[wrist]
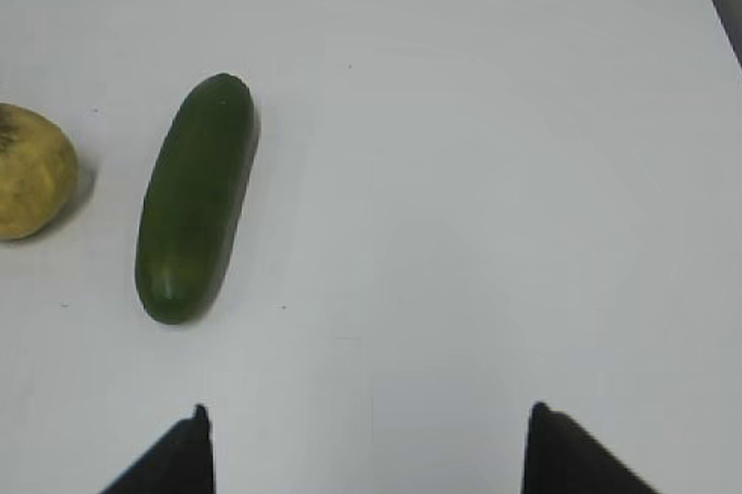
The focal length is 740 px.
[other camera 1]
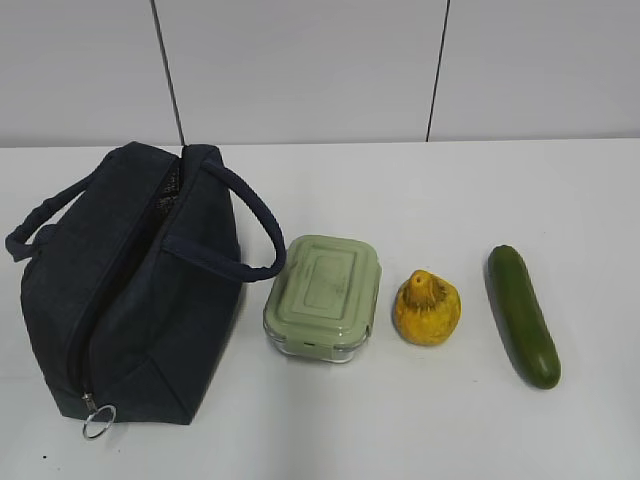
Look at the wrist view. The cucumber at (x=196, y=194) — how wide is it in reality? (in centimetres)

5.3 cm.

